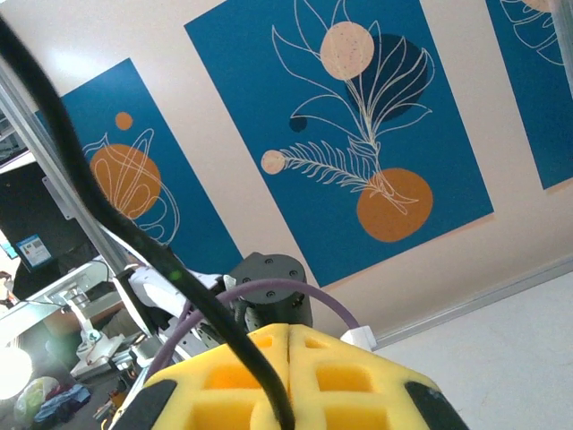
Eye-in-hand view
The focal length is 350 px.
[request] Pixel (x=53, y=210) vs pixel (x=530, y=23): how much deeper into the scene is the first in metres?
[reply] 0.201 metres
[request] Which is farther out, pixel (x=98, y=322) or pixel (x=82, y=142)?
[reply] Pixel (x=98, y=322)
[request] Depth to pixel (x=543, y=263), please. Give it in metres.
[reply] 0.781 metres
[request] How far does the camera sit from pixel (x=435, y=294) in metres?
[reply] 0.807 metres
